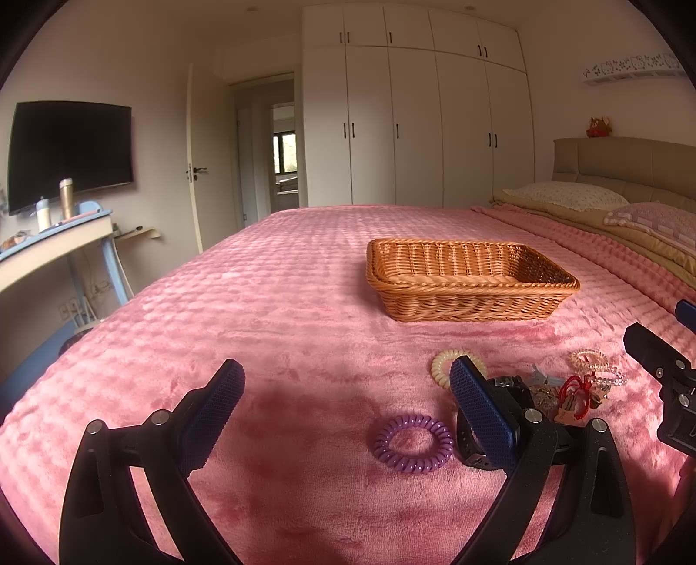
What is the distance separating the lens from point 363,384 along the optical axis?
0.707 feet

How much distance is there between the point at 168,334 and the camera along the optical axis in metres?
0.283

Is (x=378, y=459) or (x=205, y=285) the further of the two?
(x=205, y=285)

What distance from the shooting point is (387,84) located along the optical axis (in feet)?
5.469

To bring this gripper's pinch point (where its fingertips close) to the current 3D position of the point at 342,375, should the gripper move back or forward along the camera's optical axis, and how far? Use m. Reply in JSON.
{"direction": "forward", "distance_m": 0.097}

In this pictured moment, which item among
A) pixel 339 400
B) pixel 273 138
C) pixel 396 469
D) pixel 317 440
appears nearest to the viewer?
pixel 396 469

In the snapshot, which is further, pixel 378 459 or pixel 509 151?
pixel 509 151

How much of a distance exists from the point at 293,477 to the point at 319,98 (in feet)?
7.478

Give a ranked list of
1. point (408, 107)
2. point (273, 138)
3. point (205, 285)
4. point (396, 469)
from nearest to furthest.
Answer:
point (396, 469) → point (205, 285) → point (408, 107) → point (273, 138)

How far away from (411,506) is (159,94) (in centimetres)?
241.7

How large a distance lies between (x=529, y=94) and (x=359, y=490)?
292.8 cm

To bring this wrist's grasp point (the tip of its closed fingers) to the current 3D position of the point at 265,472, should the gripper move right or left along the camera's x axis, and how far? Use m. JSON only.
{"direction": "left", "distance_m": 0.053}

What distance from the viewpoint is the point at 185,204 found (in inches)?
71.40

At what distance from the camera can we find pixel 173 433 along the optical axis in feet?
0.187

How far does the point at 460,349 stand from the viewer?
0.829 ft

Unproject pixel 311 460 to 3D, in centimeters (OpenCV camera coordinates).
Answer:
(-2.4, 11.2, 14.7)

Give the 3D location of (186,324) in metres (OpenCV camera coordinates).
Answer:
(-0.213, 0.048, 0.306)

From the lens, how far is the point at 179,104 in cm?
146.4

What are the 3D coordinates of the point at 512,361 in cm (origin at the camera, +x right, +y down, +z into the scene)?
(16.5, 7.4, 22.5)

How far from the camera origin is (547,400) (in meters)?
0.167

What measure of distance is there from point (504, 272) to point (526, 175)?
7.347 feet

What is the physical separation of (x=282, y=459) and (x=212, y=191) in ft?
8.472

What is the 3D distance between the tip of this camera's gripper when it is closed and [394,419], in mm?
85

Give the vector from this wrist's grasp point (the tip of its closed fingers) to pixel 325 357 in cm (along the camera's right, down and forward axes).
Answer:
(-2.2, 3.3, 12.1)

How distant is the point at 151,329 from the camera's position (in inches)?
11.53

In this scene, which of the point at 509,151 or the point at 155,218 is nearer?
the point at 155,218

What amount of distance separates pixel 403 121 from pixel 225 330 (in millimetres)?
2112
